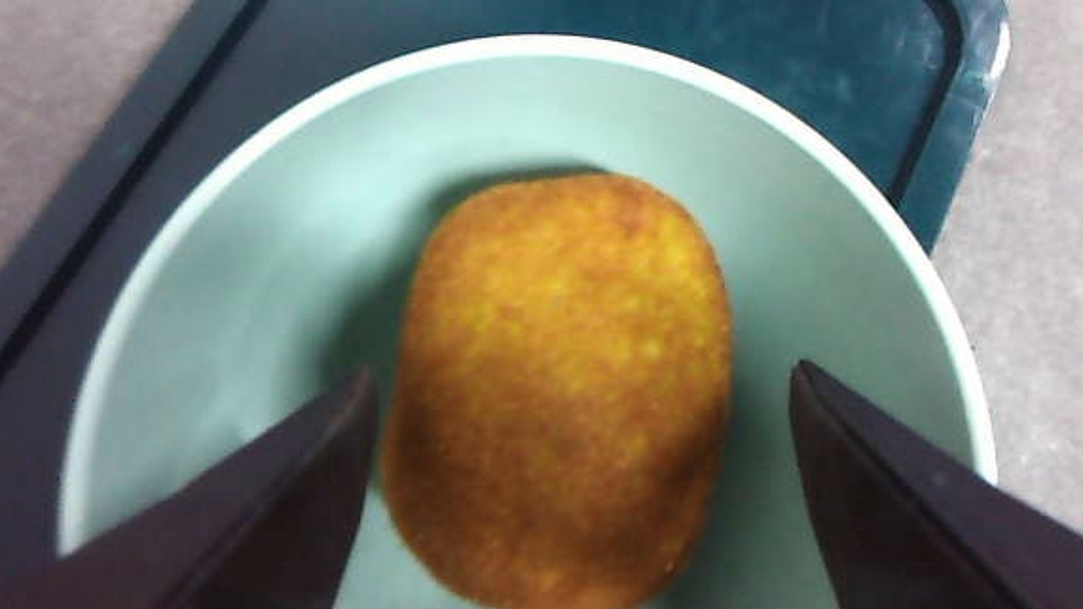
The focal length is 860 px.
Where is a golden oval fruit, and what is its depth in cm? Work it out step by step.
Pixel: (558, 395)
Edge pixels: (396, 366), (726, 420)
Size in the image = √((726 − 396)² + (420 − 366)²) = 334 px
True size ≈ 5.5 cm
Depth = focal length × true size ÷ size in the image = 860 × 5.5 ÷ 334 = 14.2 cm
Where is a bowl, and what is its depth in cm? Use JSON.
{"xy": [820, 241], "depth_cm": 13.5}
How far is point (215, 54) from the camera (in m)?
0.188
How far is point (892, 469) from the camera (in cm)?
9.0
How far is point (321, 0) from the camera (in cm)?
19.3
